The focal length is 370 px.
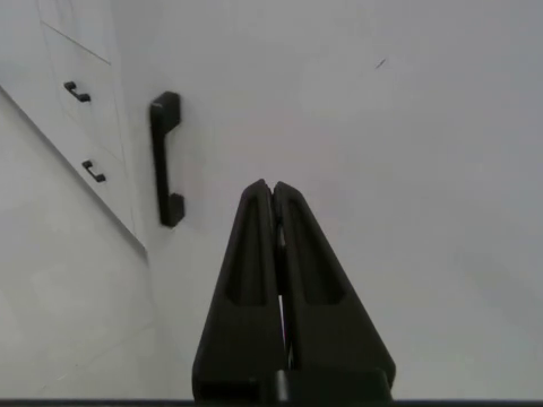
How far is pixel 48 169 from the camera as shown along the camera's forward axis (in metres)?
1.222

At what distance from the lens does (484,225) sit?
9.85 inches

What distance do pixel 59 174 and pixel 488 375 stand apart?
1.285 metres

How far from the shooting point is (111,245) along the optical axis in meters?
0.982

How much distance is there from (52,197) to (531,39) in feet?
4.023

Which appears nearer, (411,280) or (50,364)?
(411,280)

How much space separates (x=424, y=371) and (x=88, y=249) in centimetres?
88.8

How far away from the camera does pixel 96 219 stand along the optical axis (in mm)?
1049

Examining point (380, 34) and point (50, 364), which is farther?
point (50, 364)

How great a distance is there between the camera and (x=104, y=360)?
0.742 meters

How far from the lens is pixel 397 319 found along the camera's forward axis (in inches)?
13.24

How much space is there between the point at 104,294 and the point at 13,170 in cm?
68.2

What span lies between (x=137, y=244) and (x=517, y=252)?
91.6 cm

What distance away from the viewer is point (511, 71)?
21.0cm

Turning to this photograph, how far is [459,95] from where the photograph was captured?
22.0 cm

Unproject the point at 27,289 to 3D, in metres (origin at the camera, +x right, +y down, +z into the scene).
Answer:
(-0.592, 0.211, 0.859)

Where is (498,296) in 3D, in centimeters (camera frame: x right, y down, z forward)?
(15.3, 6.3, 26.0)

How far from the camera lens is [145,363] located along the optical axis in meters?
0.741

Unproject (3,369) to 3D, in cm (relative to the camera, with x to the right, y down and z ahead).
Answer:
(-53.9, 33.5, 70.8)

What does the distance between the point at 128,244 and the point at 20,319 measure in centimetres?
29.9

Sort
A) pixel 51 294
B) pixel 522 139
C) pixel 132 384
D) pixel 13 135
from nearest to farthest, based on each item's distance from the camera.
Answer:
1. pixel 522 139
2. pixel 132 384
3. pixel 51 294
4. pixel 13 135

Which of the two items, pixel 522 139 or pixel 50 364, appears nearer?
pixel 522 139

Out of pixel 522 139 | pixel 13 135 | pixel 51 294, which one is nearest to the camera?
pixel 522 139
